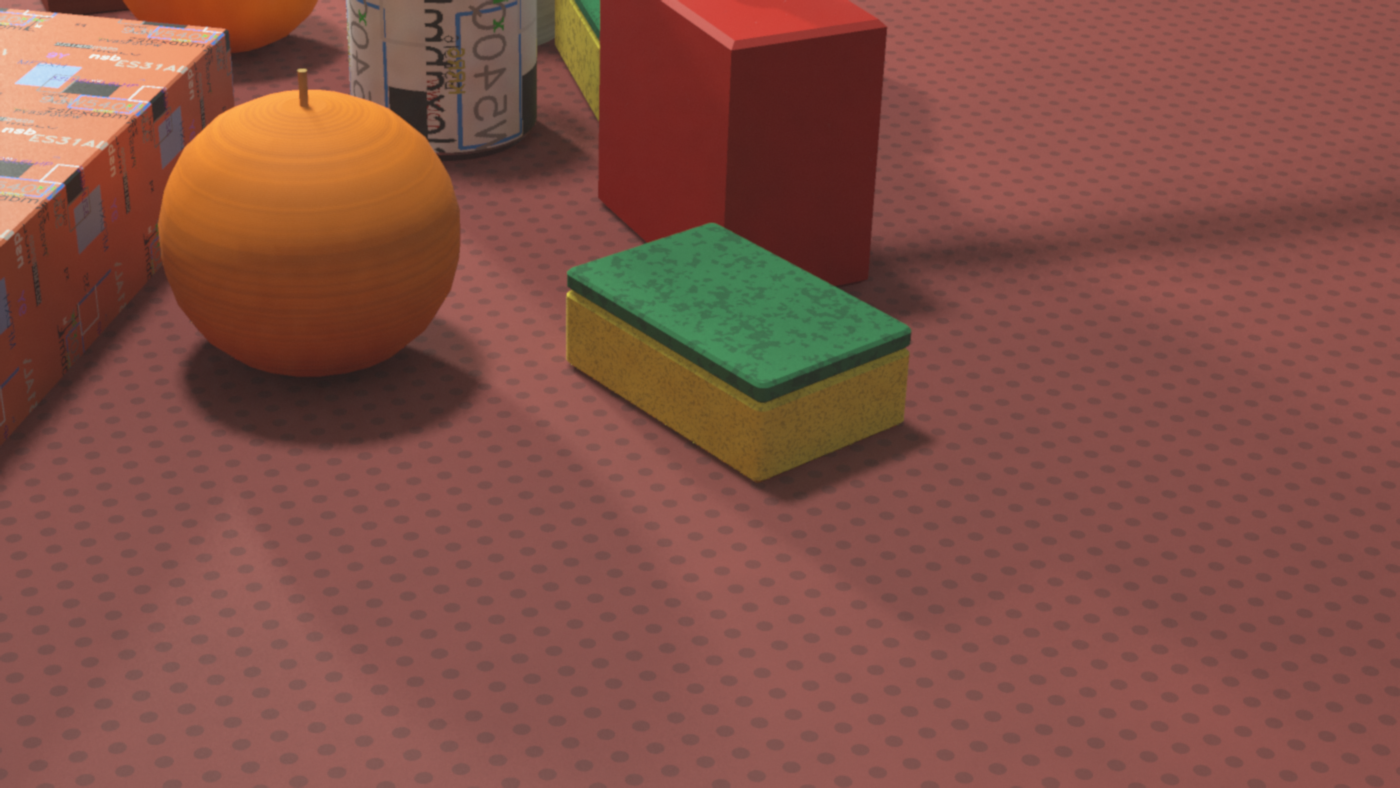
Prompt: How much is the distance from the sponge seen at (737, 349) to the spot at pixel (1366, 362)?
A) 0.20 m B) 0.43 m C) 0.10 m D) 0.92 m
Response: A)

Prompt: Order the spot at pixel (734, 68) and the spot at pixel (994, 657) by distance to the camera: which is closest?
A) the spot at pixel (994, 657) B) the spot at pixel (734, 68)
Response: A)

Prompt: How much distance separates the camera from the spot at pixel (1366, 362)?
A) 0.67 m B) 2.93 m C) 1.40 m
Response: A)

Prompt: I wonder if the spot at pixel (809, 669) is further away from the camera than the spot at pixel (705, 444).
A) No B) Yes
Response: A)

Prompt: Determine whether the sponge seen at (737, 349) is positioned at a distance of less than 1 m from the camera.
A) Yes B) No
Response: A)

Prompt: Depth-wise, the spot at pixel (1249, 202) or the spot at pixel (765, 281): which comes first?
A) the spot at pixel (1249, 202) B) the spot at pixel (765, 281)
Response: B)

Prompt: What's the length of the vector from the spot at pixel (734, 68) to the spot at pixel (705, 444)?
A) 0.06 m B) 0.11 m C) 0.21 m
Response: B)

